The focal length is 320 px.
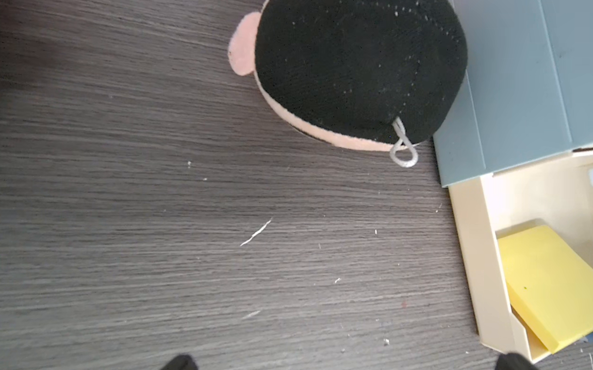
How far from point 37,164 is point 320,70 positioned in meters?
0.16

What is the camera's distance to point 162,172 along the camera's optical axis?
20.1 cm

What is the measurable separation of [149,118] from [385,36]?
0.14 m

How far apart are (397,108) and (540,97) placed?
3.13 inches

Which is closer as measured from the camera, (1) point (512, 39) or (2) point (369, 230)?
(1) point (512, 39)

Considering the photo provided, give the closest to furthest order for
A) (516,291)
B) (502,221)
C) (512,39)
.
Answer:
(512,39) < (516,291) < (502,221)

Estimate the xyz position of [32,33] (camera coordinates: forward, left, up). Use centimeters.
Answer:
(20.0, 14.4, 7.8)

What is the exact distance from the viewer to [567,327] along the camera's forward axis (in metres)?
0.17

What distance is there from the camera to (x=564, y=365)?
23.6 centimetres

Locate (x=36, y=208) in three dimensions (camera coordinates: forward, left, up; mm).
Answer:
(185, 133, -12)

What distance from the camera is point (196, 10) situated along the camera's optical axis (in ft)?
0.73

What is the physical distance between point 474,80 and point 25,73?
0.26 metres

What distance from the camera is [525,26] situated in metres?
0.16

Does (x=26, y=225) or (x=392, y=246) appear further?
(x=392, y=246)

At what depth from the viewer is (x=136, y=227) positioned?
0.19 meters

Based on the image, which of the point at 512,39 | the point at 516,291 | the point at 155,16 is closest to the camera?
the point at 512,39

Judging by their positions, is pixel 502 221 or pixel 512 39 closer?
pixel 512 39

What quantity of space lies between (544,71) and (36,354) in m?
0.29

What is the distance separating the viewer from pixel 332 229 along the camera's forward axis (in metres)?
0.22

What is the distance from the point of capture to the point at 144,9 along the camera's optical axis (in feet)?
0.71

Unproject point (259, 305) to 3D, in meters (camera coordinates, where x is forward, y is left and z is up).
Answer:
(0.198, 0.021, -0.070)

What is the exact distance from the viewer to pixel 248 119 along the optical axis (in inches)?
8.57

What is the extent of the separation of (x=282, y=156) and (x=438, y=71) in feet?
0.36
